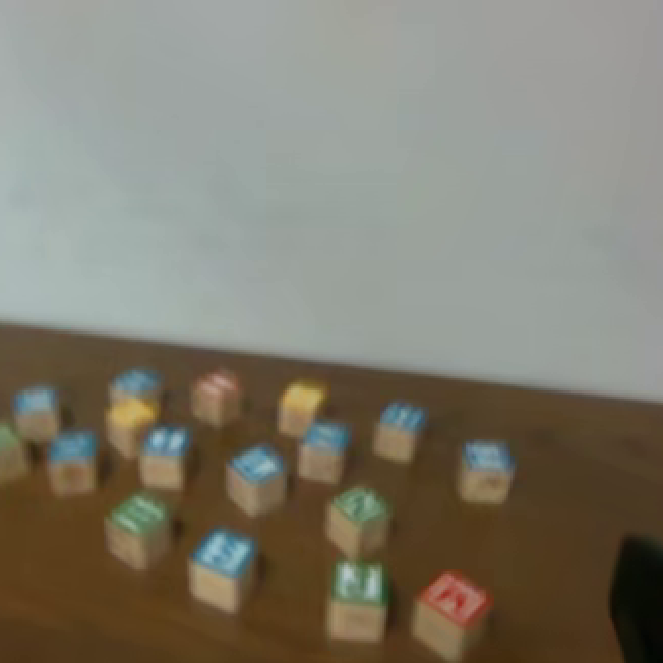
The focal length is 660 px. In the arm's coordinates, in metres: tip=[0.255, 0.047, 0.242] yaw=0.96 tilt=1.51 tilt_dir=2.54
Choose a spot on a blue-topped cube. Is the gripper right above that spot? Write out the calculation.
Blue-topped cube: at (228, 550)
Going straight down, the gripper lands: below the picture
Error right in the picture ≈ -0.021 m
Error up in the picture ≈ 0.233 m
Picture right, in the arm's axes = (cos(yaw), sin(yaw)) = (cos(0.96), sin(0.96)) = (0.574, 0.819)
Picture up, in the arm's axes = (-sin(yaw), cos(yaw)) = (-0.819, 0.574)
Move = error right × picture right + error up × picture up = -0.021 × (0.574, 0.819) + 0.233 × (-0.819, 0.574) = (-0.203, 0.117) m
New position = tip + move = (0.255, 0.047) + (-0.203, 0.117) = (0.052, 0.164) m
Length of the move = √((-0.203)² + 0.117²) = 0.234 m
Lined up (within 0.02 m)? 0.234 ≥ 0.02, so no
